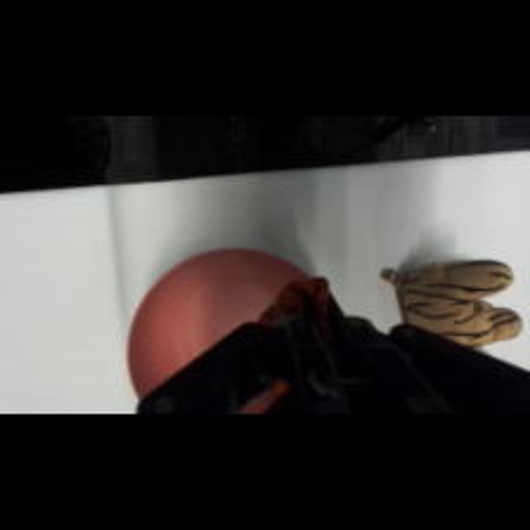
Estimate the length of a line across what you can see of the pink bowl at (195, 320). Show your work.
True span ≈ 14.1 cm
Opposite edges: (128, 352), (271, 256)
Apparent span = √((271 − 128)² + (352 − 256)²) = 172 px
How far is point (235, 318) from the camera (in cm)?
28.2
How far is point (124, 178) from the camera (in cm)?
98.0
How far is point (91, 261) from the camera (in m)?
0.274
